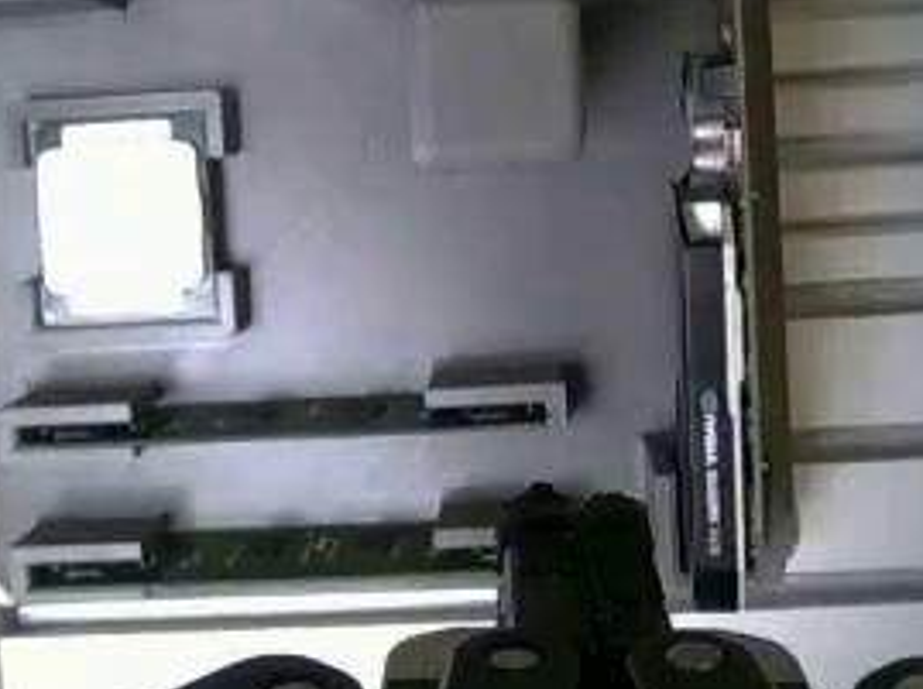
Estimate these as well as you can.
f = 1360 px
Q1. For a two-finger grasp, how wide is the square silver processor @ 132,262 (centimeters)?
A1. approx. 4.6 centimeters

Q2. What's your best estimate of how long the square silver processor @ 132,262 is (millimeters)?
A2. approx. 65 millimeters

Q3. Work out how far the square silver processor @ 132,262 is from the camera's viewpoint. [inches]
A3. approx. 13.7 inches

